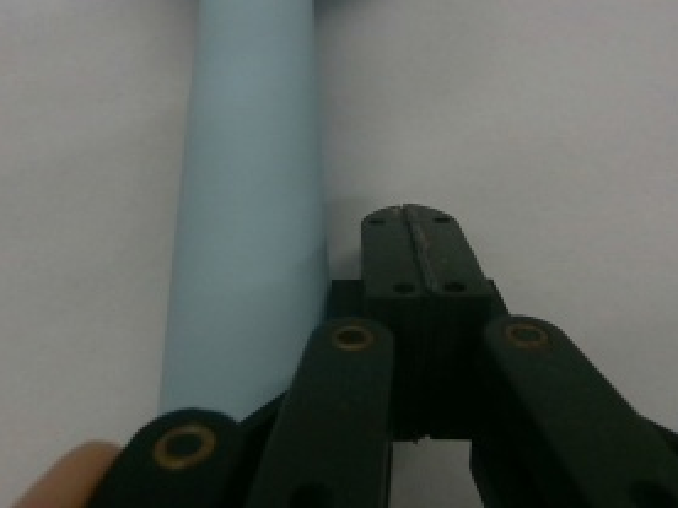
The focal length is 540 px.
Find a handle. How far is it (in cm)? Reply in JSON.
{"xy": [251, 202], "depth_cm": 7.9}
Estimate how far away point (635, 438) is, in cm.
5.2
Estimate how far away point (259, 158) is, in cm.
8.0
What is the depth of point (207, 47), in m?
0.085
